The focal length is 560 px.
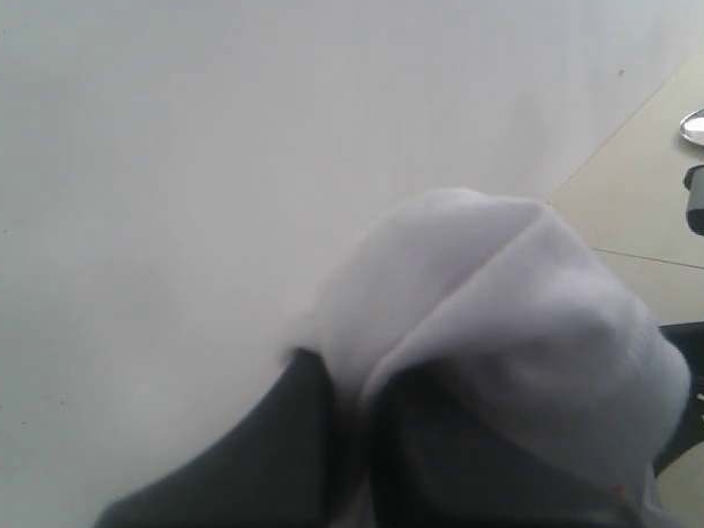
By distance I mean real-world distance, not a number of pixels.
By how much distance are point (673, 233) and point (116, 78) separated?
77.6cm

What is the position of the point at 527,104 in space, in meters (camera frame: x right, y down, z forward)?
(0.276, -0.252, 0.883)

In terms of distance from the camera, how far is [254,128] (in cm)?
56.5

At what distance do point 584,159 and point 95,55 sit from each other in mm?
861

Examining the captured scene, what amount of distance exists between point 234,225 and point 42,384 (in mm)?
218

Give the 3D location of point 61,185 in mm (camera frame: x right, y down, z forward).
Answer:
(-239, -64, 462)

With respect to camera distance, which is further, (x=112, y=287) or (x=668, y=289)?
(x=668, y=289)

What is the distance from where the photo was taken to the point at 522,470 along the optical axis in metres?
0.073

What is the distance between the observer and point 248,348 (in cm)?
60.9

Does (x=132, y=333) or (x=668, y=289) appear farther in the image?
(x=668, y=289)

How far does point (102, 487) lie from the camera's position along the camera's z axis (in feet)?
1.739

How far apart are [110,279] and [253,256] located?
5.68 inches

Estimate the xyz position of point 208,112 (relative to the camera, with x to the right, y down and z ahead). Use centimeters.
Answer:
(-13.7, -14.4, 53.1)

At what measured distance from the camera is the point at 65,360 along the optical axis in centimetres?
48.8

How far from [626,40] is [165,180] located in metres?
0.949

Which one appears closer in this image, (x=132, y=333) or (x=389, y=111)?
(x=132, y=333)

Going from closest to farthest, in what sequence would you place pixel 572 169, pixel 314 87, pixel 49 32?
pixel 49 32
pixel 314 87
pixel 572 169

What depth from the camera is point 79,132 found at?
463 millimetres

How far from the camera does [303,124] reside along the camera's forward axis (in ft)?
1.982

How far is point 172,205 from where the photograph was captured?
52.4cm

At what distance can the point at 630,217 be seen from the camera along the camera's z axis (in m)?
0.894

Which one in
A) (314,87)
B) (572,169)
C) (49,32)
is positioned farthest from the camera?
(572,169)

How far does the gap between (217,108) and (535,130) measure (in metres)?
0.572
